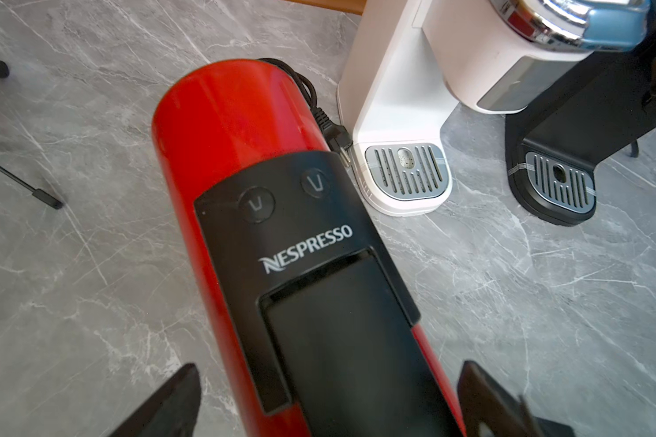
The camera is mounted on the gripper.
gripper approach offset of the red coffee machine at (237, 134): 55 mm
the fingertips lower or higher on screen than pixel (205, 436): higher
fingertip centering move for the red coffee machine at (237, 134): left: 37 mm, up: 60 mm
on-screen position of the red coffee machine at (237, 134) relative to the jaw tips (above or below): above
